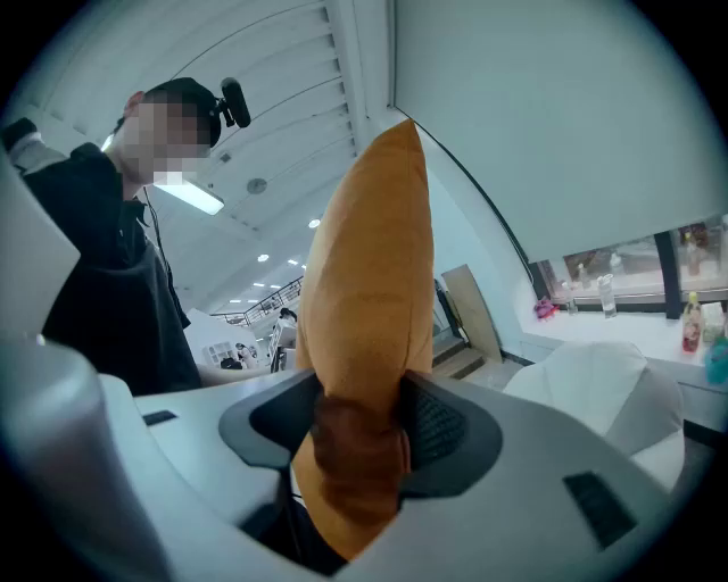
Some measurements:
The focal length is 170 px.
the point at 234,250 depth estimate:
2511 mm.
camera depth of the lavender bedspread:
Lavender bedspread not visible.
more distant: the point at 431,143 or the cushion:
The point at 431,143.
